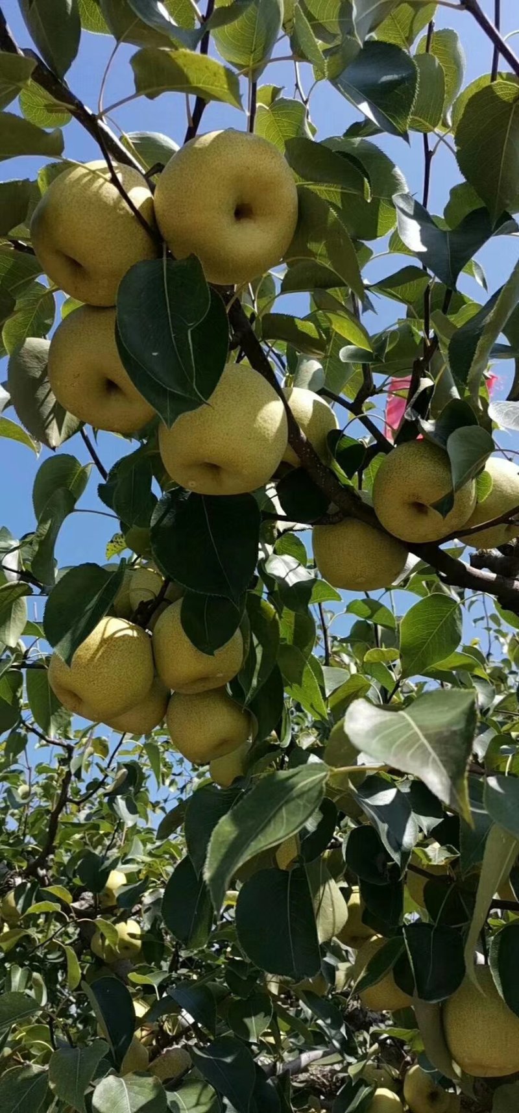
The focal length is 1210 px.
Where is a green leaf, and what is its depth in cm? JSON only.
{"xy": [170, 334], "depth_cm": 65.8}
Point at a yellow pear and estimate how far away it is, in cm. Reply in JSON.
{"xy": [228, 205], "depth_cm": 68.9}
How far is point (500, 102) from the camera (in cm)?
79.1
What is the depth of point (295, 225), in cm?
74.6
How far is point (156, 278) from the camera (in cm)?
67.1
